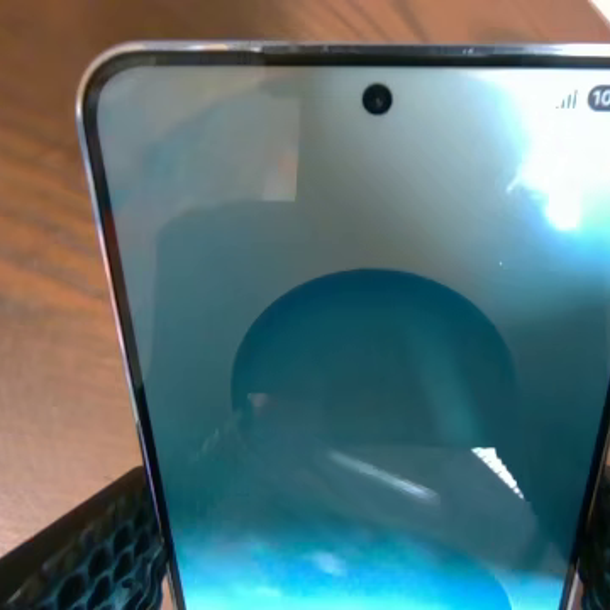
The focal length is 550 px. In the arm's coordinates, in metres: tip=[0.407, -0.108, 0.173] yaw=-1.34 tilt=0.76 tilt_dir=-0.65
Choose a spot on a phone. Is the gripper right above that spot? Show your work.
Phone: pixel (380, 205)
Spot straight below the gripper: (357, 500)
Gap right in the picture ≈ -0.014 m, ignoring height (the point only appears right of the landing spot because of the viewpoint)
Gap up in the picture ≈ 0.046 m
Picture right, in the arm's axes = (cos(yaw), sin(yaw)) = (cos(-1.34), sin(-1.34)) = (0.229, -0.973)
Picture up, in the arm's axes = (-sin(yaw), cos(yaw)) = (0.973, 0.229)
Move = gap right × picture right + gap up × picture up = -0.014 × (0.229, -0.973) + 0.046 × (0.973, 0.229) = (0.042, 0.024) m
Target = tip + move = (0.407, -0.108) + (0.042, 0.024) = (0.449, -0.084) m
Length of the move = √(0.042² + 0.024²) = 0.048 m
Lined up (within 0.02 m)? 0.048 ≥ 0.02, so no
